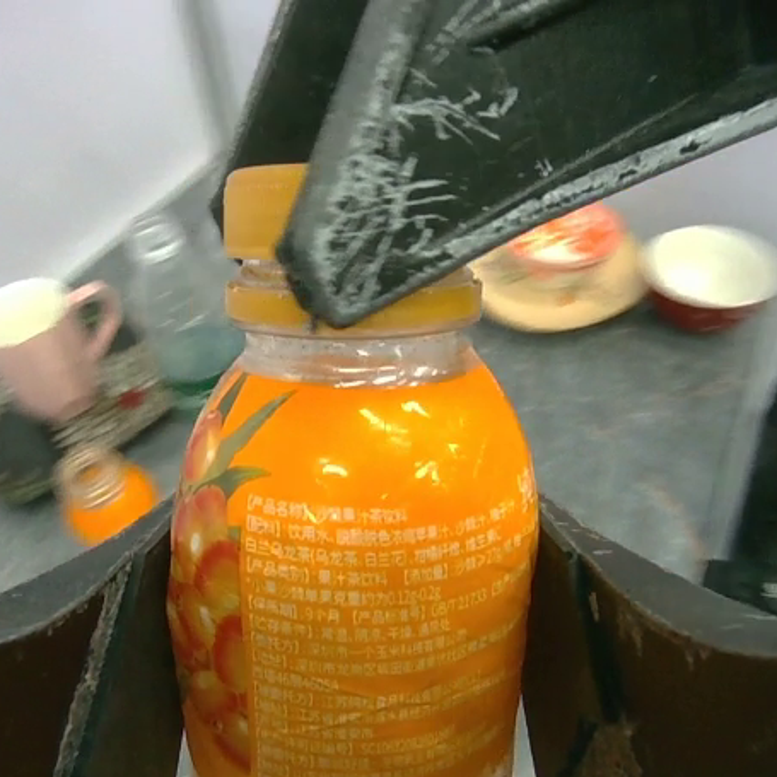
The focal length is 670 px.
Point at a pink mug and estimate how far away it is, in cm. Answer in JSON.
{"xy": [28, 332], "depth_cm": 56.7}
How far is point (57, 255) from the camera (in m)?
0.781
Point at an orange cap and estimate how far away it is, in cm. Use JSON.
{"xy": [260, 195], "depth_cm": 9.4}
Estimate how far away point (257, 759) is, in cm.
9.9
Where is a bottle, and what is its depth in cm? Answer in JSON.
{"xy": [354, 530], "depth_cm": 8.8}
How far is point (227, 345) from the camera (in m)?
0.511
